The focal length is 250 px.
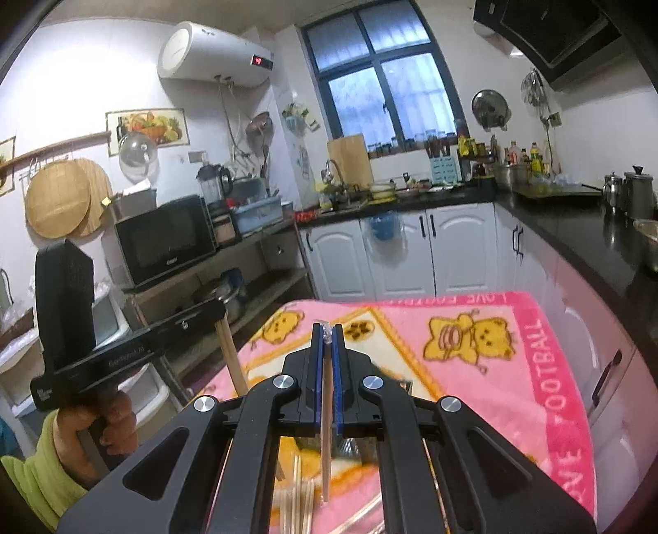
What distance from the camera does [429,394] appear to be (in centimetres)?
37.8

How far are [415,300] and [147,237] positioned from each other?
0.958 m

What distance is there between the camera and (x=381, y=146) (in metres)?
1.813

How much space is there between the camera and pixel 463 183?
145.9cm

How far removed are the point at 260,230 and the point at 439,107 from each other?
1660mm

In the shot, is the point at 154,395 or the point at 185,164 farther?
the point at 185,164

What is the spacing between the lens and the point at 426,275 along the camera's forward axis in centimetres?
146.8

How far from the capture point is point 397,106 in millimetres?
1683

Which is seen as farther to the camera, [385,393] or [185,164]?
[185,164]

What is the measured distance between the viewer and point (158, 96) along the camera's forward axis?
1.028 m

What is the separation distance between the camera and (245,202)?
1446 mm

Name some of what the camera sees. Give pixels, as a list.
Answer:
- chopstick [326,448]

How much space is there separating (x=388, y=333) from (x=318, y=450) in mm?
338

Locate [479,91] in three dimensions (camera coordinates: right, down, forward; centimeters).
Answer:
(111.6, -130.3, 123.9)

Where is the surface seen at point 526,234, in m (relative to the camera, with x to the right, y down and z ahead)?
(0.730, -0.129, 0.706)

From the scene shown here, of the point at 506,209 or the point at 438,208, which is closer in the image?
the point at 506,209

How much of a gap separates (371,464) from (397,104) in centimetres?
220.5

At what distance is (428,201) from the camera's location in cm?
128.7
